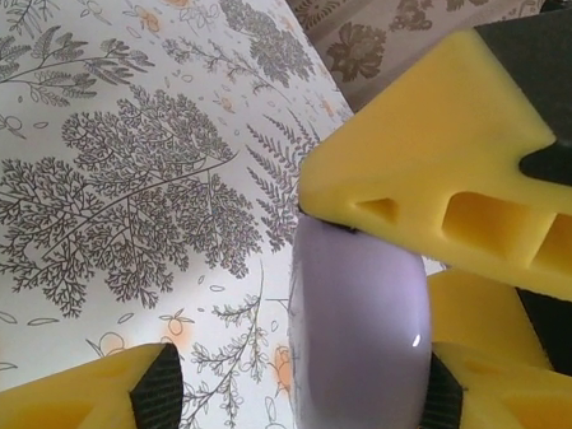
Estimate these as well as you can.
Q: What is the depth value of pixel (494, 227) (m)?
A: 0.073
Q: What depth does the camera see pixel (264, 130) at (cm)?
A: 33.3
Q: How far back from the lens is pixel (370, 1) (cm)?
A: 53.7
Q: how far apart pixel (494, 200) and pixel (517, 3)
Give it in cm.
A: 49.9
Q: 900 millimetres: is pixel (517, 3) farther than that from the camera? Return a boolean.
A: false
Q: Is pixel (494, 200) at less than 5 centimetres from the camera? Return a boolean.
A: false
